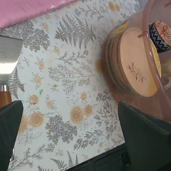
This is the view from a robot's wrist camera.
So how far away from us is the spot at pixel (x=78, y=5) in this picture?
47.0 centimeters

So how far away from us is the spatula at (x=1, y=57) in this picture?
28.1 centimeters

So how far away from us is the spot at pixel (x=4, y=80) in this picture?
27.6 centimeters

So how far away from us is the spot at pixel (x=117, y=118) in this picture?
49.8 centimeters

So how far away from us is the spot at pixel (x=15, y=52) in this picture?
30.4 centimeters

